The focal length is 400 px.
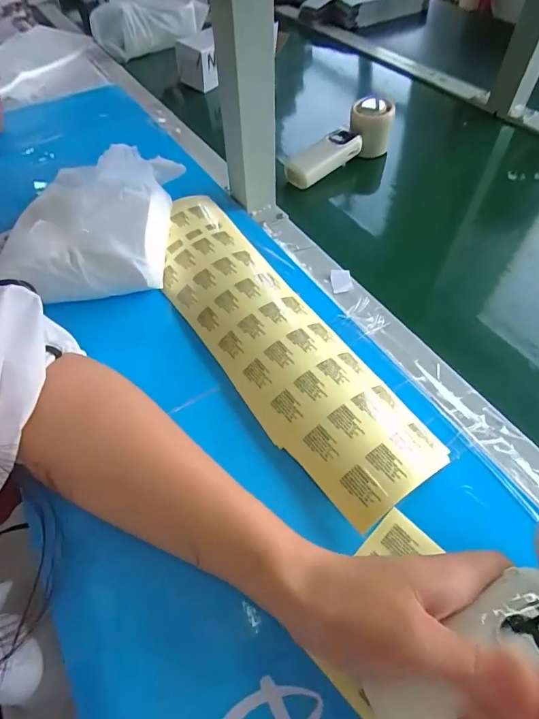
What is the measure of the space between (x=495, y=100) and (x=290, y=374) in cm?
61.5

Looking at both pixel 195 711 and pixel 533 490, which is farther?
pixel 533 490

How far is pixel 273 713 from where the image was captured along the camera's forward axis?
0.211 m

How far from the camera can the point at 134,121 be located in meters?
0.633

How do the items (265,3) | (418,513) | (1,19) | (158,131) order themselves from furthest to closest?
(1,19)
(158,131)
(265,3)
(418,513)

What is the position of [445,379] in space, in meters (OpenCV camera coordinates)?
(0.148, 0.017, 0.339)

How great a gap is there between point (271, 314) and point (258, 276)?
50 millimetres

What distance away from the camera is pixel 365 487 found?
9.99 inches

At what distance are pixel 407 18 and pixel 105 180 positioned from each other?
0.985 metres

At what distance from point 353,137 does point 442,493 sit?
1.478 ft

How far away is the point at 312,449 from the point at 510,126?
65.3cm

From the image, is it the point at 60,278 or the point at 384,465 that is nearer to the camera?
the point at 384,465

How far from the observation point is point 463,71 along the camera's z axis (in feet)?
3.854

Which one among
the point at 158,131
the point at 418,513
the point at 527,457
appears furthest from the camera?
the point at 158,131

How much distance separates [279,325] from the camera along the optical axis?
334mm

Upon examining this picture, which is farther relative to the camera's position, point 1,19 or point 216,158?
point 1,19

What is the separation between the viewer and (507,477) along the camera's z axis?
28.0 cm

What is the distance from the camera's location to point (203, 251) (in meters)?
0.397

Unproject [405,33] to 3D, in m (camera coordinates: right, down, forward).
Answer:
(0.332, -0.794, 0.981)

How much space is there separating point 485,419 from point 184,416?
0.235 metres

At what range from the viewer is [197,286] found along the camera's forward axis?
374mm

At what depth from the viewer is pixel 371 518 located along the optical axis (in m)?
0.247

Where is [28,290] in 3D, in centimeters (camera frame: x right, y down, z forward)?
(-14.7, -4.2, 24.7)
